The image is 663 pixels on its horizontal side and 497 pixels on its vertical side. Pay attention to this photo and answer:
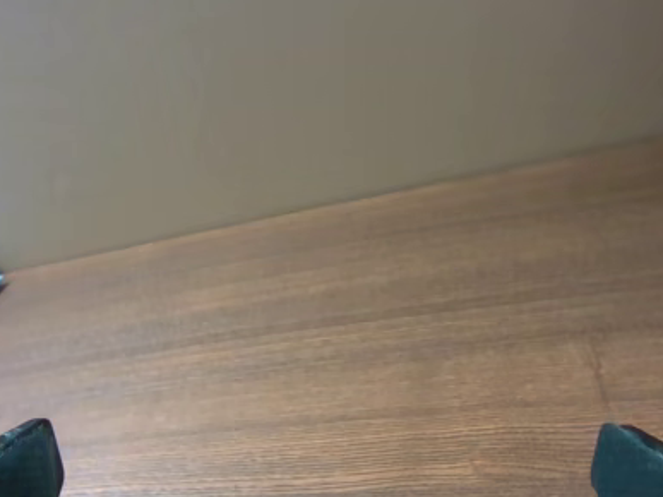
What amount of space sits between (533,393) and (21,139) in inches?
24.34

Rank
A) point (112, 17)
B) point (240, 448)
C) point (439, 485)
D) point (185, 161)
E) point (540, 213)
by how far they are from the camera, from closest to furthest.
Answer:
point (439, 485) → point (240, 448) → point (540, 213) → point (112, 17) → point (185, 161)

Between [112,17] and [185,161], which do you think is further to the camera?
[185,161]

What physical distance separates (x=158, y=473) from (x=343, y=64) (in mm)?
406

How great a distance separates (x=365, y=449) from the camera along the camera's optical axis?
329mm

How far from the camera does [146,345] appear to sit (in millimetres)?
503

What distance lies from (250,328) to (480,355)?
200 millimetres

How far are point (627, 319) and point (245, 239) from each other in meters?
0.41

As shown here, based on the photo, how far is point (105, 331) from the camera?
0.55 meters

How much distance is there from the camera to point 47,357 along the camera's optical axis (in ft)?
1.76

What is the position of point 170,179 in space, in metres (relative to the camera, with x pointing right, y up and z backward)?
(-0.189, 0.082, -0.656)

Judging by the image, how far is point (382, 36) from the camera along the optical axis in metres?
0.54

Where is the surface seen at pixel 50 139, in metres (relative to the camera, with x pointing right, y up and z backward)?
(-0.326, 0.126, -0.646)

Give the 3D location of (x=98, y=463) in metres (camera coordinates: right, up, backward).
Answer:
(-0.161, -0.149, -0.386)

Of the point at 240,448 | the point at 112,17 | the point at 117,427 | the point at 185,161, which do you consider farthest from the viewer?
the point at 185,161

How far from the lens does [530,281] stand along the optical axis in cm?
42.2

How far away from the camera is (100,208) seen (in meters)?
0.69

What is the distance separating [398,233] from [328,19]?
21.9 centimetres

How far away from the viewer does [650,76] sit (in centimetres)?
53.0

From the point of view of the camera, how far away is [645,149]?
548 mm

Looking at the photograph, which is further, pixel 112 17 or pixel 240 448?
pixel 112 17

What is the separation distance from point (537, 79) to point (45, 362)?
54.9cm

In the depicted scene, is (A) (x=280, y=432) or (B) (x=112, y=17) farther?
(B) (x=112, y=17)
